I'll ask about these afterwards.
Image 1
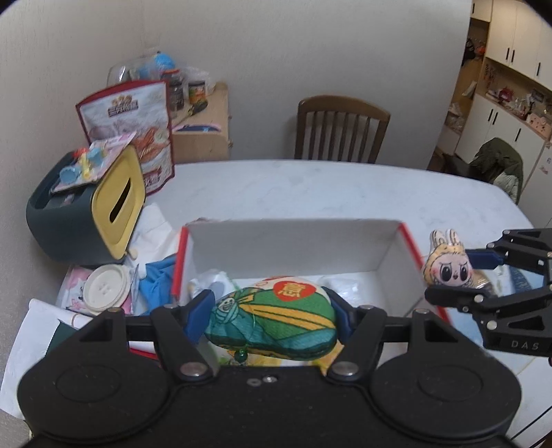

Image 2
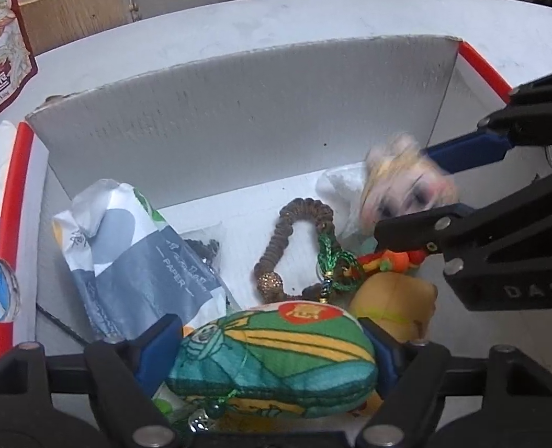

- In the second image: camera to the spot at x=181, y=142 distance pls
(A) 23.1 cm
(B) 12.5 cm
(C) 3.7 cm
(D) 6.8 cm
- A
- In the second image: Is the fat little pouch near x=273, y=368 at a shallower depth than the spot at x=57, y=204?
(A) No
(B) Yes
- B
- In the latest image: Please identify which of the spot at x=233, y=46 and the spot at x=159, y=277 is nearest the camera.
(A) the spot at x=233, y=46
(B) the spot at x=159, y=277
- B
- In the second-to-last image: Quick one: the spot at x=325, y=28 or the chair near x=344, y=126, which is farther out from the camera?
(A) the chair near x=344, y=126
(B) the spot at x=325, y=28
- A
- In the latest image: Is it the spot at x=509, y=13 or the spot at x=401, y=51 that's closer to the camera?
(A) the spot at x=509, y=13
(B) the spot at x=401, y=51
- B
